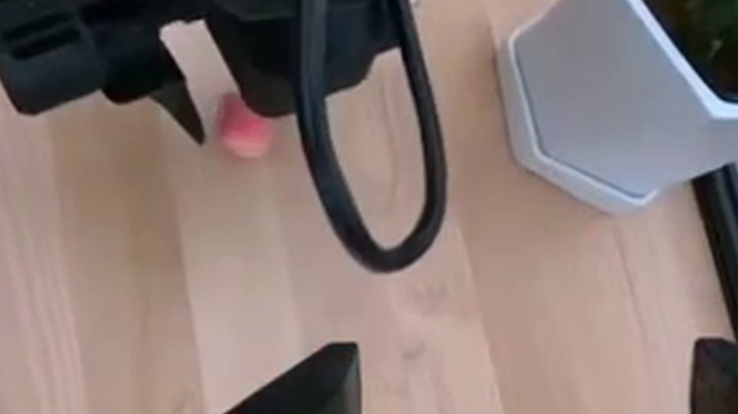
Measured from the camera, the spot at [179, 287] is 37.3 centimetres away.
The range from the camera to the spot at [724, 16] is 33.2 centimetres.
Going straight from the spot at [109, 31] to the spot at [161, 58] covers 2.1 centimetres.
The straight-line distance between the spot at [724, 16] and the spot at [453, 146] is 15.5 centimetres.
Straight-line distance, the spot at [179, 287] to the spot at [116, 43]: 12.3 centimetres.
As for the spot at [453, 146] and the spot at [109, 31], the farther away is the spot at [453, 146].
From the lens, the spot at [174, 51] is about 40.7 centimetres away.
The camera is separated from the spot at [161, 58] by 30.5 centimetres.
